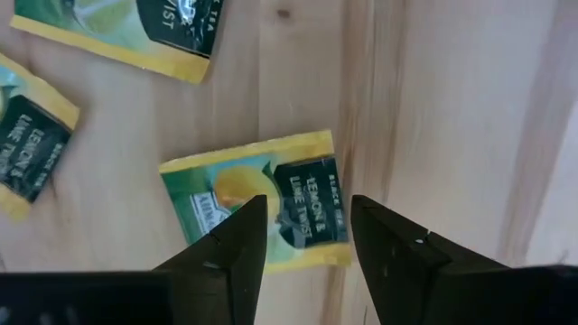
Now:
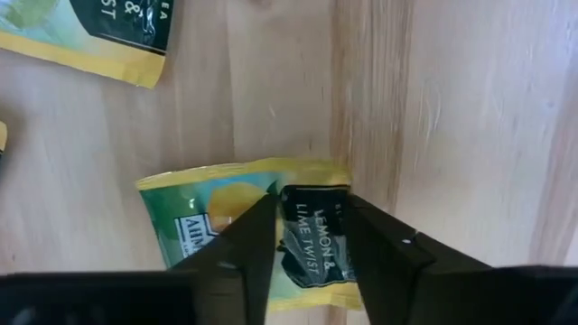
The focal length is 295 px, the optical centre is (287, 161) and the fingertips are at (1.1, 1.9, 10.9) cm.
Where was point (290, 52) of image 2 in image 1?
[308, 60]
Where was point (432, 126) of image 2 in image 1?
[420, 125]
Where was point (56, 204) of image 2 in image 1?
[107, 176]
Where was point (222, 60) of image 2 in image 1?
[253, 63]
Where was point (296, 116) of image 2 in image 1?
[311, 110]
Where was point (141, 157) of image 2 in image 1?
[181, 138]
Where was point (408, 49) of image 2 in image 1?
[403, 63]
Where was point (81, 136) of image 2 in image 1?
[134, 120]
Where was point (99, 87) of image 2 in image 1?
[150, 79]
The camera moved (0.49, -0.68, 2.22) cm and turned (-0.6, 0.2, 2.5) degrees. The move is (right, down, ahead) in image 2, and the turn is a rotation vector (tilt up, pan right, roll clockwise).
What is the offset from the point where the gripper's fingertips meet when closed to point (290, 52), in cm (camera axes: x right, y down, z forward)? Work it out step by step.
Match in image 1: (308, 60)
Lens distortion: small
Without the rotation = (308, 60) rotated by (0.6, -0.2, -2.5) degrees = (303, 56)
Parallax in x = 303 - 290 = 13 px
Pixels from centre = 303 - 287 = 16 px
Depth = (focal length * move right - pixels from centre * move ahead) / parallax = (295 * 0.49 - 16 * 2.22) / 13 = (144.55 - 35.52) / 13 = 109.03 / 13 = 8.4 cm
Right of the camera = (x - centre x) * depth / focal length = (290 - 287) * 8.4 / 295 = 0.1 cm
Down from the camera = (y - centre y) * depth / focal length = (52 - 161) * 8.4 / 295 = -3.1 cm
Offset = (right, down, depth) - fingertips = (0.1, -3.1, 8.4) - (1.1, 1.9, 10.9) = (-1.0, -5.0, -2.5) cm
Between the fingers? no
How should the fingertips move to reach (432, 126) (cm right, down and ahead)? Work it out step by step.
Match in image 1: (420, 125)
Lens distortion: small
Without the rotation = (420, 125) rotated by (0.6, -0.2, -2.5) degrees = (417, 116)
Parallax in x = 417 - 432 = -15 px
Pixels from centre = 417 - 287 = 130 px
Depth = (focal length * move right - pixels from centre * move ahead) / parallax = (295 * 0.49 - 130 * 2.22) / (-15) = (144.55 - 288.6) / (-15) = -144.05 / (-15) = 9.6 cm
Right of the camera = (x - centre x) * depth / focal length = (432 - 287) * 9.6 / 295 = 4.7 cm
Down from the camera = (y - centre y) * depth / focal length = (126 - 161) * 9.6 / 295 = -1.1 cm
Offset = (right, down, depth) - fingertips = (4.7, -1.1, 9.6) - (1.1, 1.9, 10.9) = (3.6, -3.0, -1.3) cm
Between the fingers? no
